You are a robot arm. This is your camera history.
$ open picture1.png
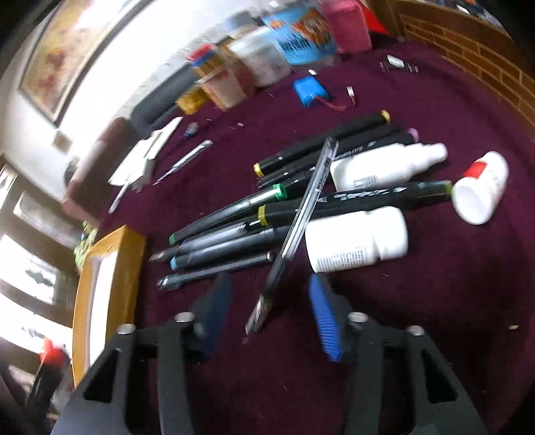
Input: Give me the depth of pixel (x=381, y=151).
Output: 0.127 m
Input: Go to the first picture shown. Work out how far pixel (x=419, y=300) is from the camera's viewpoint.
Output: 0.097 m
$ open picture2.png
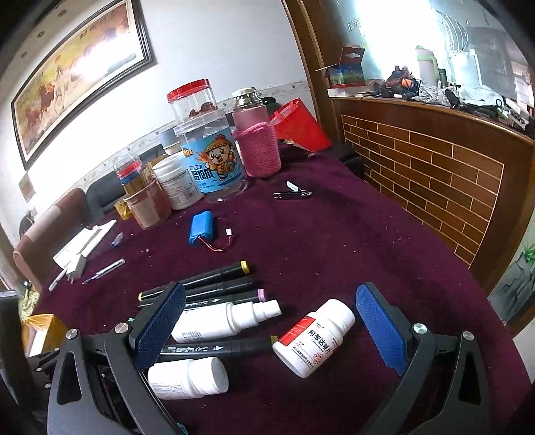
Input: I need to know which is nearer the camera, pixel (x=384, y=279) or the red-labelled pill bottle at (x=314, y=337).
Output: The red-labelled pill bottle at (x=314, y=337)
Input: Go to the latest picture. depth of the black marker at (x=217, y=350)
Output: 0.140 m
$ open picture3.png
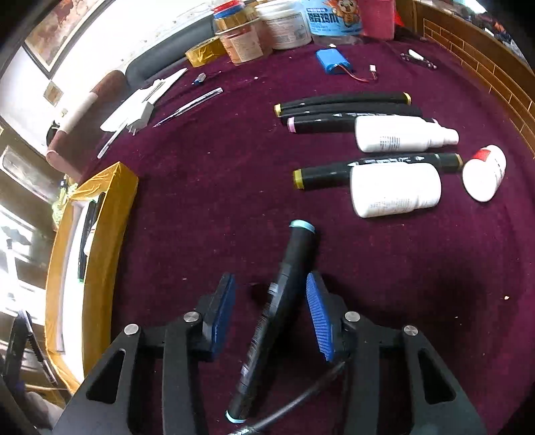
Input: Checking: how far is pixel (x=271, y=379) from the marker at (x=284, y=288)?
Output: 0.065 m
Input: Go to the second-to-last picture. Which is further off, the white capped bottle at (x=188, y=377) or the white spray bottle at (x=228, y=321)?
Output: The white spray bottle
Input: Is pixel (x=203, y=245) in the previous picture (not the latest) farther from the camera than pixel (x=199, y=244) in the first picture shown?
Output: Yes
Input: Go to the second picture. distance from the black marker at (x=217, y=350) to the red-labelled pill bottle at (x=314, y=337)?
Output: 0.080 m
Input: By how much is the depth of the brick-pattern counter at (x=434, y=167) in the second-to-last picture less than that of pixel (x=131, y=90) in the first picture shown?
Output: 0.639 m
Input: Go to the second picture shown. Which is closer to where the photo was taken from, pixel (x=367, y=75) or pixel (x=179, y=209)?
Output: Pixel (x=179, y=209)
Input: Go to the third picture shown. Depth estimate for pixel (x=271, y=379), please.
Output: 0.107 m
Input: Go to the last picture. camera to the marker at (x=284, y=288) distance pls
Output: 0.120 m
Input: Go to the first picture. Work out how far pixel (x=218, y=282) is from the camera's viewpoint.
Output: 0.105 m
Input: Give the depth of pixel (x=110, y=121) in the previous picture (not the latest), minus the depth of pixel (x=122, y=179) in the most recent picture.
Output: 0.960 m
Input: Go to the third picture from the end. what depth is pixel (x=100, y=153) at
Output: 1.107 m
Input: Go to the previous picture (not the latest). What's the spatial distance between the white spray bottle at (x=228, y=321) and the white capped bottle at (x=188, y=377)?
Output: 0.058 m
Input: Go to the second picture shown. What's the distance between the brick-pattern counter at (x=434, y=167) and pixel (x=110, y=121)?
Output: 2.132 m
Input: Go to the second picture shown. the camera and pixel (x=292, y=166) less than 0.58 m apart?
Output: Yes
